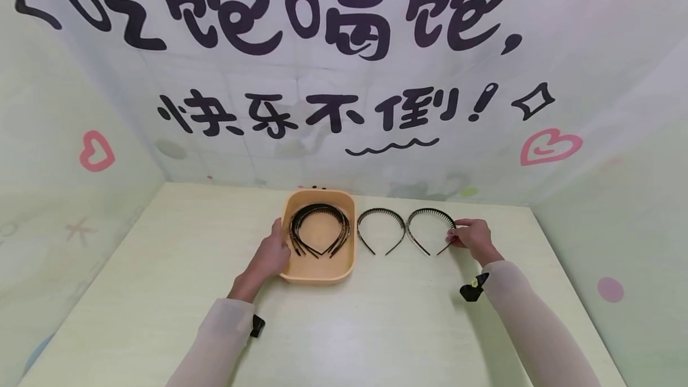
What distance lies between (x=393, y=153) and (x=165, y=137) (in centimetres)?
49.7

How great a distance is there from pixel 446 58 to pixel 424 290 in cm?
48.8

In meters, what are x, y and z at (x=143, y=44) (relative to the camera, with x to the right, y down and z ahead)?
(-0.303, -0.249, 0.417)

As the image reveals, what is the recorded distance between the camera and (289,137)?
22.33 inches

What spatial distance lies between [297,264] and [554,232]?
0.63 meters

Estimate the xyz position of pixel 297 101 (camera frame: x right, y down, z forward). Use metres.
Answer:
(-0.085, -0.186, 0.491)

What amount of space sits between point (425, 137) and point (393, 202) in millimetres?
226

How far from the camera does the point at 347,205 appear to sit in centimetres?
64.9

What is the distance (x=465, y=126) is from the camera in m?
0.53

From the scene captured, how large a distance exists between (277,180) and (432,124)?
405 millimetres

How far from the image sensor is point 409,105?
488mm

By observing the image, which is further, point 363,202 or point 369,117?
point 363,202

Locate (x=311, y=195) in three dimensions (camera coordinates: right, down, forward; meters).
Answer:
(-0.079, 0.004, 0.658)

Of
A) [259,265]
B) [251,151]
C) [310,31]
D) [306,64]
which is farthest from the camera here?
[251,151]

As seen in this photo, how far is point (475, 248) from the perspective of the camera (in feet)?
1.73

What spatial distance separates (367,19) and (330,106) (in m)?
0.17

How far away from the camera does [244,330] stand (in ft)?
1.39

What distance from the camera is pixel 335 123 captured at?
53.1cm

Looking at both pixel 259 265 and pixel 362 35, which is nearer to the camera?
pixel 362 35

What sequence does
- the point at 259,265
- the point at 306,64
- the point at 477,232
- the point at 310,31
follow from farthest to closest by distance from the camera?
the point at 477,232 → the point at 259,265 → the point at 306,64 → the point at 310,31

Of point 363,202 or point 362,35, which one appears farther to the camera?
point 363,202

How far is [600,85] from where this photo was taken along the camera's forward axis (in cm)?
43.8

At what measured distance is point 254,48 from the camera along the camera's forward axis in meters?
0.41
